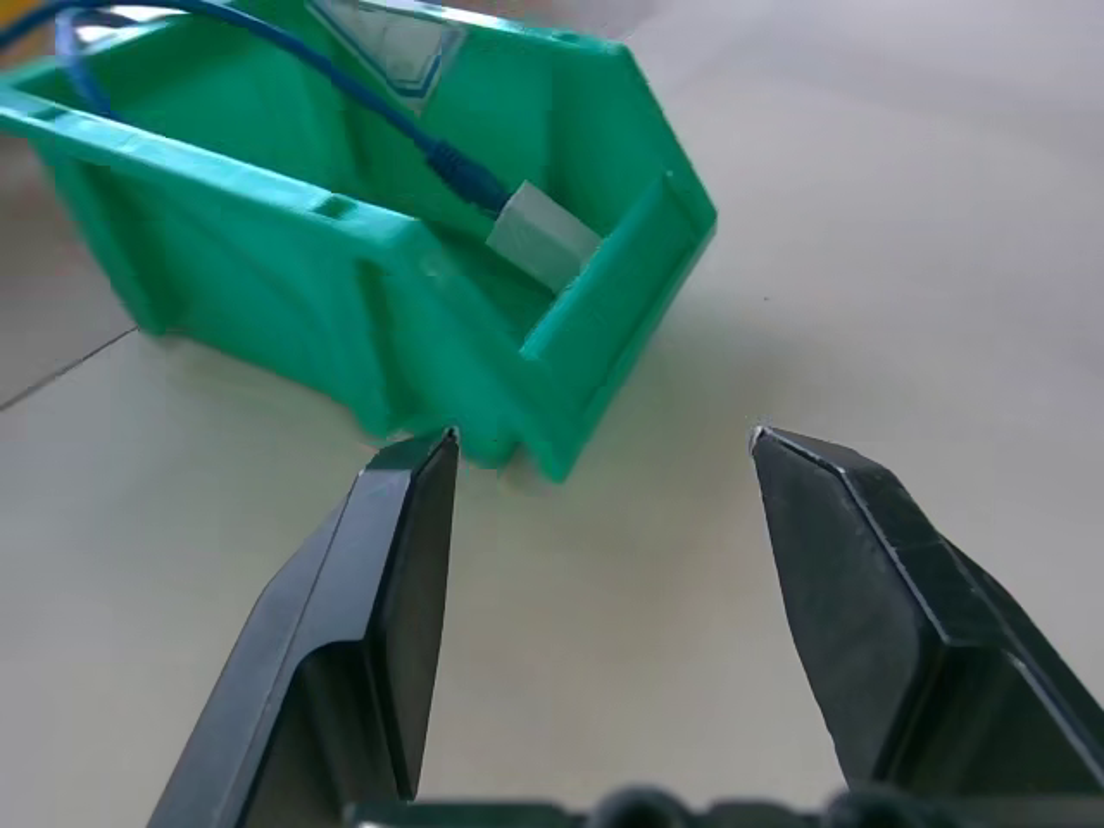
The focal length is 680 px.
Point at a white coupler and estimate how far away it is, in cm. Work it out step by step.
Position in the image: (549, 235)
Edges: (520, 268), (565, 209)
Size in the image = sqrt((565 - 520)^2 + (268 - 209)^2) = 74 px
Actual size: about 2.4 cm
Depth = focal length * actual size / size in the image = 680 * 2.4 / 74 = 22.1 cm
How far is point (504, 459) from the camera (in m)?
0.195
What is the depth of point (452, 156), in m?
0.218
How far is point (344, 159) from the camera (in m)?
0.262
